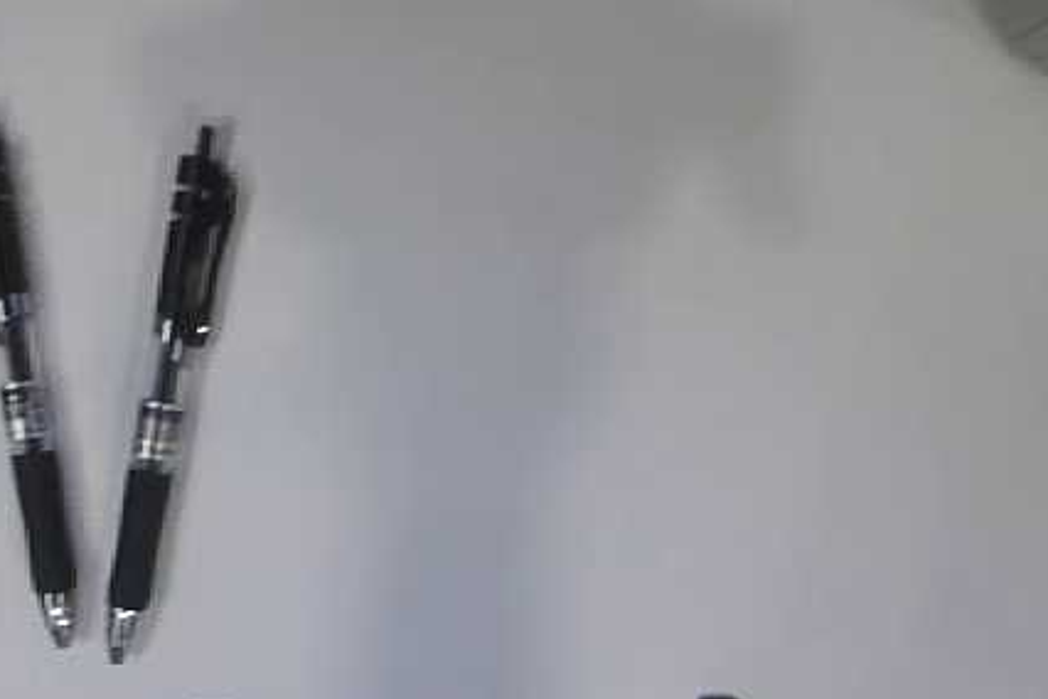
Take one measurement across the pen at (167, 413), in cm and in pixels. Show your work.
True size ≈ 13.7 cm
Endpoints: (129, 645), (213, 143)
Size in the image = √((213 − 129)² + (645 − 143)²) = 509 px
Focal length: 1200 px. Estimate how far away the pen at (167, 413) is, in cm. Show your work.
Depth = focal length × true size ÷ size in the image = 1200 × 13.7 ÷ 509 = 32.3 cm
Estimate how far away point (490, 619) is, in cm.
32.6
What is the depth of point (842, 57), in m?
0.31
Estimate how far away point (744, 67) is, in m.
0.31
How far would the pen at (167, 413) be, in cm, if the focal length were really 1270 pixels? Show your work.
Depth = focal length × true size ÷ size in the image = 1270 × 13.7 ÷ 509 = 34.2 cm
